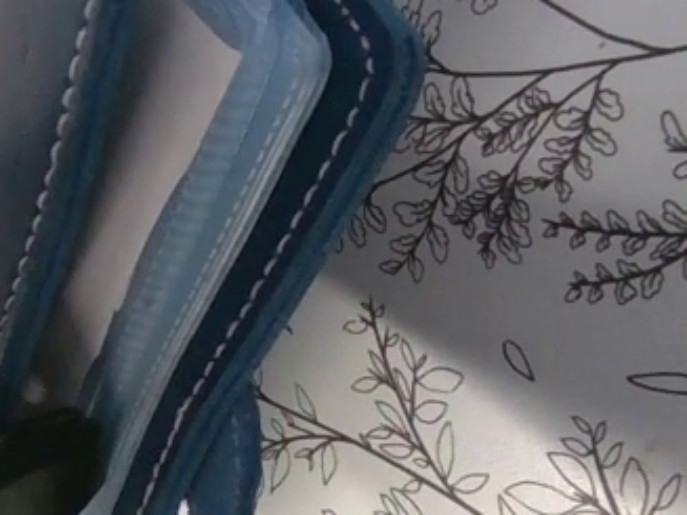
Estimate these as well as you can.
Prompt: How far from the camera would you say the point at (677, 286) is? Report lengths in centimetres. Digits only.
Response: 10.1

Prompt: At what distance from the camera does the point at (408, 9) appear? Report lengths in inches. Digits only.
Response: 4.4

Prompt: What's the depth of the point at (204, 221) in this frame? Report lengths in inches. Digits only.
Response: 3.4

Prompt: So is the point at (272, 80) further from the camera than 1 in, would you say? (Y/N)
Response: Y.

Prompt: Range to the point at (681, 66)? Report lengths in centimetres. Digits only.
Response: 9.7

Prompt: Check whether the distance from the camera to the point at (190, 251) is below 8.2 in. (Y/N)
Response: Y.

